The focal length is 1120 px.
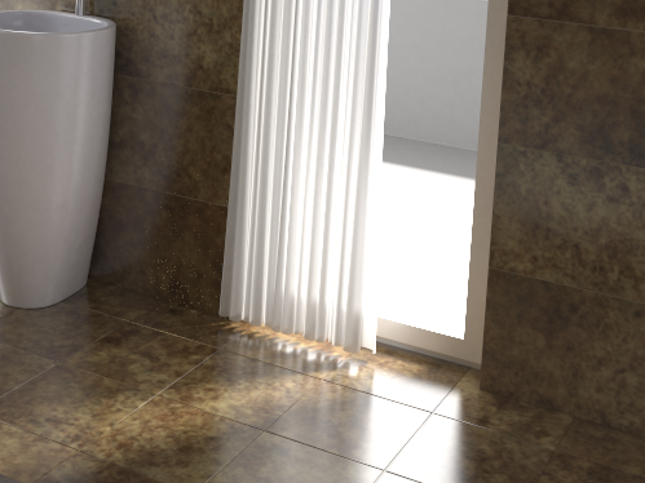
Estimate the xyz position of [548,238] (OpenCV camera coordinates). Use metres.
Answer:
(0.61, -0.01, 3.17)

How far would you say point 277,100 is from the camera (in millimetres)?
3365

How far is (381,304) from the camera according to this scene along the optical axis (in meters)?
3.98

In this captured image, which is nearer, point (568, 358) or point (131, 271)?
point (568, 358)

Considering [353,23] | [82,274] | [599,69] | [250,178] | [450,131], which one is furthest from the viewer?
[450,131]

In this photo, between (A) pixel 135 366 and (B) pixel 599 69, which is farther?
(A) pixel 135 366

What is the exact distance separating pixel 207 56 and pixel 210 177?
0.39 metres

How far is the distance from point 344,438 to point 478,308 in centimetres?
61

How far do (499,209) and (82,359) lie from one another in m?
1.27

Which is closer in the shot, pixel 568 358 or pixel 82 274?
pixel 568 358

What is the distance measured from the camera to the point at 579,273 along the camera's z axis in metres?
3.15

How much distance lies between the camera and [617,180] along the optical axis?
3.03 metres

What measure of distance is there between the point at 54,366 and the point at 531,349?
133cm

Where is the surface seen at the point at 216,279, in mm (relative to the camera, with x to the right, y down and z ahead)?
(-338, 114, 3698)

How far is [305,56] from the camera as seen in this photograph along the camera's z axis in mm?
3292

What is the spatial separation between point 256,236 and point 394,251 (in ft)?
3.47

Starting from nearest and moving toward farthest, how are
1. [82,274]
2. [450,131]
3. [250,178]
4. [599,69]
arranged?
[599,69], [250,178], [82,274], [450,131]

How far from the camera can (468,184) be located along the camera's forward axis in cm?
536

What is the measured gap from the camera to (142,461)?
2.92m

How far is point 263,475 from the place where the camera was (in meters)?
2.90

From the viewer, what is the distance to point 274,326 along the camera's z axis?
3.57m

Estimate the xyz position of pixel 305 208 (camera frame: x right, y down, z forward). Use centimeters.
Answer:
(-5, -10, 344)

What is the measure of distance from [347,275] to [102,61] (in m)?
0.98
